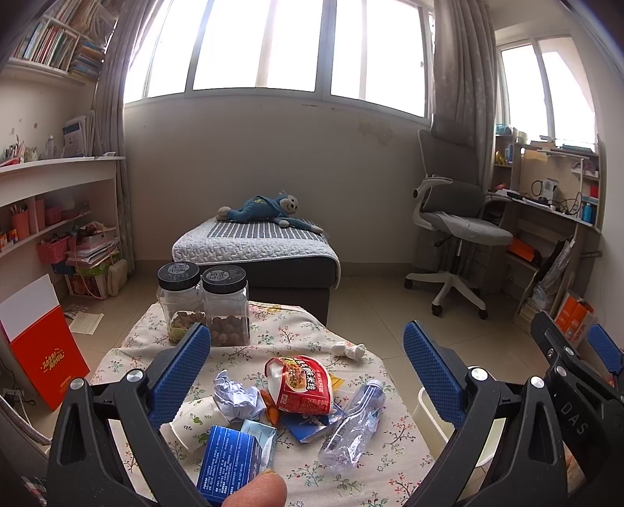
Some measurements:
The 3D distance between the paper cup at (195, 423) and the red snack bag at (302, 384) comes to 6.8 inches.
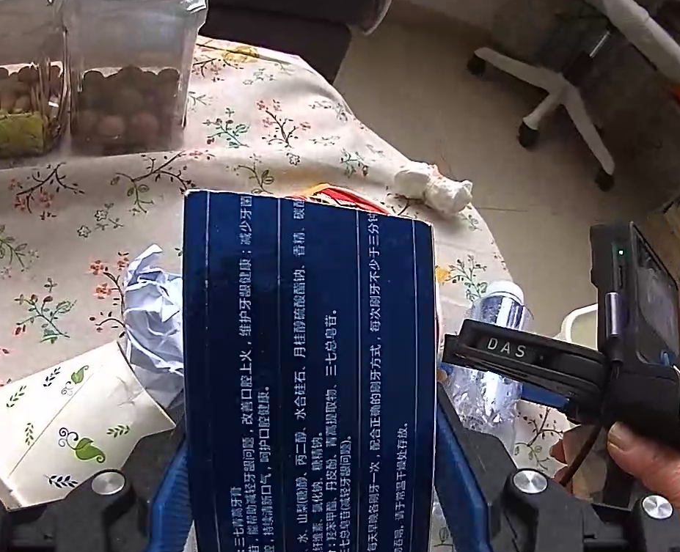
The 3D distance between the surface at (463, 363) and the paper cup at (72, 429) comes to 7.5 inches.
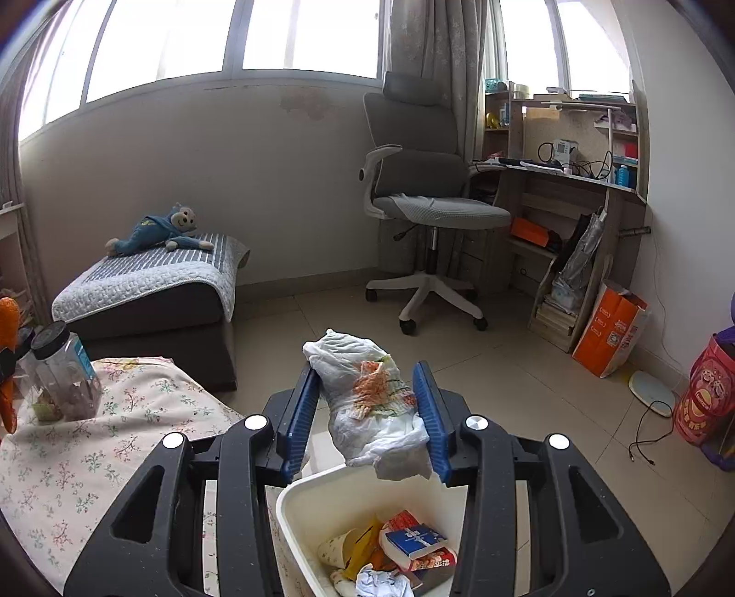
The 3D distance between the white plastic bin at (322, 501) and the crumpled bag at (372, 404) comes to 12.3 inches.
